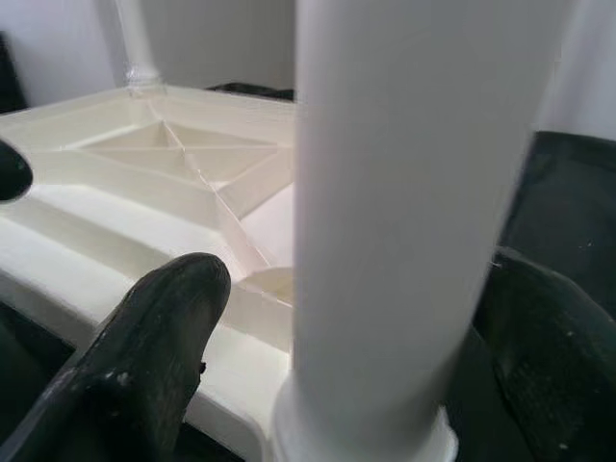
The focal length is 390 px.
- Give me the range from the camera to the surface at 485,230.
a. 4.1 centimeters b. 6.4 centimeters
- b
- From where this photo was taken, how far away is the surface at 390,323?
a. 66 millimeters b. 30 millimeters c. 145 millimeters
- a
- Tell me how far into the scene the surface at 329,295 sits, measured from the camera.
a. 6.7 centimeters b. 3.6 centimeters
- a
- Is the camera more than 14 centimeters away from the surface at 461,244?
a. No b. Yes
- a
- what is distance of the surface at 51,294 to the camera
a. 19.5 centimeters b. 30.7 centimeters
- a
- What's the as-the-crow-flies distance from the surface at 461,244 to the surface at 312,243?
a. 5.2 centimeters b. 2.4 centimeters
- b
